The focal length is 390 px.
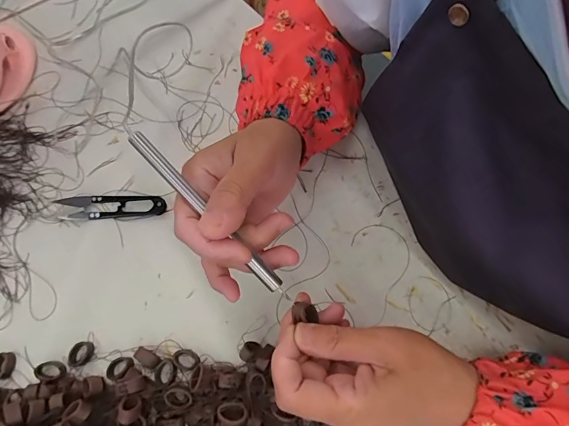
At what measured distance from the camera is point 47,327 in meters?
0.333

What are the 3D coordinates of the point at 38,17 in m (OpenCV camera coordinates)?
(-0.274, -0.218, 0.436)

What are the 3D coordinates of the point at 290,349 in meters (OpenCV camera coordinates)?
(0.003, 0.082, 0.237)

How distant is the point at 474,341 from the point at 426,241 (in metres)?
0.086

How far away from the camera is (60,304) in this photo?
0.341m

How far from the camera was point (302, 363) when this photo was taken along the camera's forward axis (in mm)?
248

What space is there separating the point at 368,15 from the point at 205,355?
11.60 inches

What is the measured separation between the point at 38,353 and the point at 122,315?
72 mm

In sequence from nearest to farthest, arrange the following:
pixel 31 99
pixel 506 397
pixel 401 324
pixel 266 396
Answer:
pixel 506 397 → pixel 266 396 → pixel 401 324 → pixel 31 99

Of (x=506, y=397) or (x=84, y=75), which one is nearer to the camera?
(x=506, y=397)

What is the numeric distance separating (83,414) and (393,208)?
291 millimetres

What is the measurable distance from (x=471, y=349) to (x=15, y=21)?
22.22 inches

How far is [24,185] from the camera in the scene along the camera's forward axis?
37.6 centimetres

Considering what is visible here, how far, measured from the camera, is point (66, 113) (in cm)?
39.5

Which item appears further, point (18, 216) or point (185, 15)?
point (185, 15)

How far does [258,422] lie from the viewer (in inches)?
11.25

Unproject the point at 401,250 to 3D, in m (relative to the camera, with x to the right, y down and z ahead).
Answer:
(0.102, 0.033, 0.341)

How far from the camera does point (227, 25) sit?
0.433 m

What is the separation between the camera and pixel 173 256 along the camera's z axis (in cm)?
35.3

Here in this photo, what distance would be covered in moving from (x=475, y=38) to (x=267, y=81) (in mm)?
142

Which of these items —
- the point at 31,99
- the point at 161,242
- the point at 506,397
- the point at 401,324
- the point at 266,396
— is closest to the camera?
the point at 506,397

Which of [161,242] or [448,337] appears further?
[161,242]

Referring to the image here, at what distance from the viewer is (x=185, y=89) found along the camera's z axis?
1.325 ft
